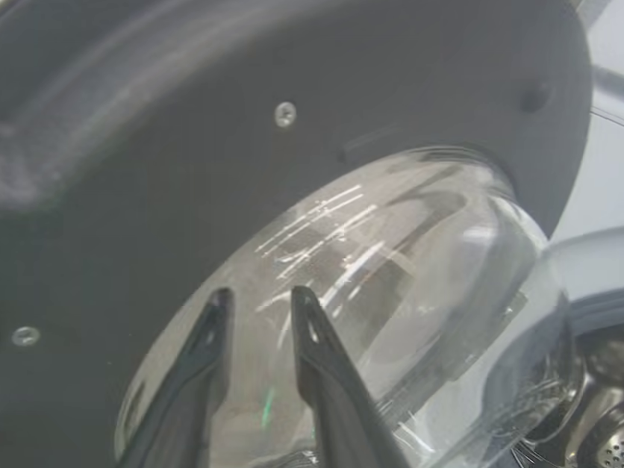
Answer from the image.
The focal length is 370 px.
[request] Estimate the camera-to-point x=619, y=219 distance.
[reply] 0.361 m
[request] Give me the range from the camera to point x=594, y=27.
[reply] 0.351 m
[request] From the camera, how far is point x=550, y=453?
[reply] 0.435 m
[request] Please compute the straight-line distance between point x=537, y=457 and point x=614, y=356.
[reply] 0.144 m
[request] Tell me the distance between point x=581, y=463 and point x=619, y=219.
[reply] 0.271 m
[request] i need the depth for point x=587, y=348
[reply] 0.406 m
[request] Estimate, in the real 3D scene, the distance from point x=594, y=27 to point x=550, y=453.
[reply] 0.443 m
